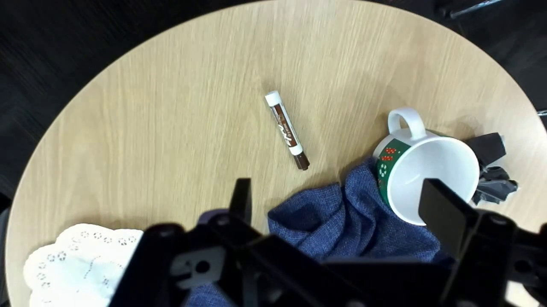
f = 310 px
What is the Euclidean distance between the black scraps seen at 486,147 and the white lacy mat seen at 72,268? I get 607 mm.
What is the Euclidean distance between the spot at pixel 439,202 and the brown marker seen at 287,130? I get 287 mm.
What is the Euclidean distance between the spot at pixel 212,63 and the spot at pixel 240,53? I get 37 mm.
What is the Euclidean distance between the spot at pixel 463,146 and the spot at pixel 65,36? I get 1160 mm.
